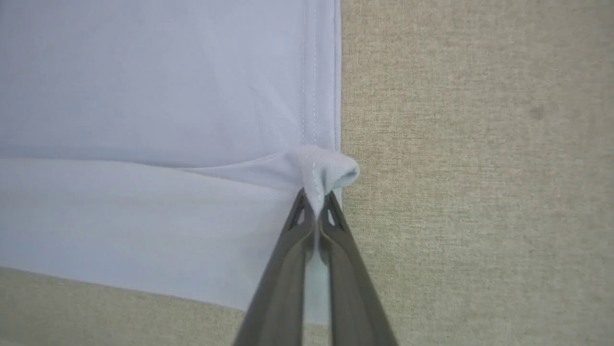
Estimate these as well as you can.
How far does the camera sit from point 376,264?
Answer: Around 12.9 cm.
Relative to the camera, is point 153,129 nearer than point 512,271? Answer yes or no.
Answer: no
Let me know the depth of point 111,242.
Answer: That's 14.5 cm.
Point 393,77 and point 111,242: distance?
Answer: About 19.7 cm apart.
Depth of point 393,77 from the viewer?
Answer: Looks like 12.9 cm.
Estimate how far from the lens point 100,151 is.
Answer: I'd estimate 15.0 cm.
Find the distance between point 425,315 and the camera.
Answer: 12.6 cm from the camera.
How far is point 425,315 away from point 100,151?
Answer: Just about 22.0 cm.
